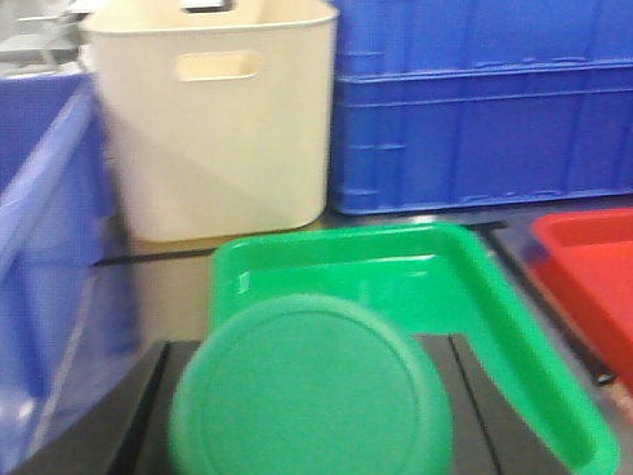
<question>Depth ordering question: the green tray at pixel [427, 275] in front of the green button at pixel [312, 433] relative to the camera? (yes/no)</question>
<answer>no</answer>
<question>Point [362, 353] is less than 7cm from camera, true? (yes/no)</question>
<answer>no</answer>
<question>What distance separates the green tray at pixel [427, 275] from point [343, 283]? Answer in cm. Roughly is fine. Digits only.</question>
<answer>8</answer>
<question>Looking at this photo, what's the depth of point [405, 338]? Answer in cm. Roughly is fine. Digits only.</question>
<answer>9</answer>
<question>Give an estimate of the distance between the green button at pixel [312, 433] and point [288, 74]. Answer in cm. Roughly is fine. Digits only.</question>
<answer>56</answer>
<question>Along the viewing direction, how far away is point [555, 45]? Answer in cm. Roughly is fine. Digits only.</question>
<answer>67</answer>
<question>Taking depth into account, what's the distance between point [611, 258] and point [555, 45]? Answer in cm. Roughly is fine. Digits only.</question>
<answer>23</answer>
